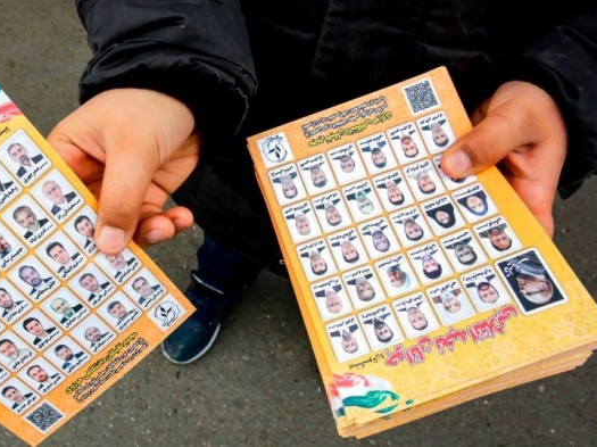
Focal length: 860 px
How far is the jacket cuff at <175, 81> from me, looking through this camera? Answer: ~56.1 cm
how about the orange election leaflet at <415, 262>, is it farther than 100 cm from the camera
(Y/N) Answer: N
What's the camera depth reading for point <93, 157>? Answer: ~57.4 cm
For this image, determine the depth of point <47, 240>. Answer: ~54.4 cm
